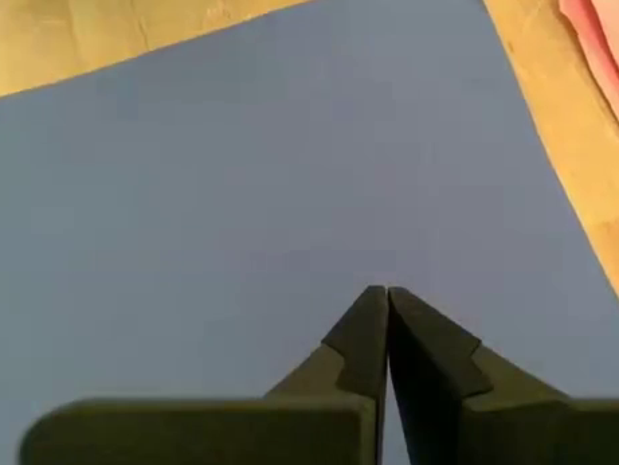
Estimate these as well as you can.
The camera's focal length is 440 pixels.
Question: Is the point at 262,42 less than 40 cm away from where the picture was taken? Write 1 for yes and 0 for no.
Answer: 1

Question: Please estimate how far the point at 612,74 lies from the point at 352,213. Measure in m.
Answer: About 0.125 m

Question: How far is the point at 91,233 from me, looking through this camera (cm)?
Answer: About 18.5 cm

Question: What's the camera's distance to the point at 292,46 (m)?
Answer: About 0.193 m

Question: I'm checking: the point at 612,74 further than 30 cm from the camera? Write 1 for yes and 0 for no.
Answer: 0

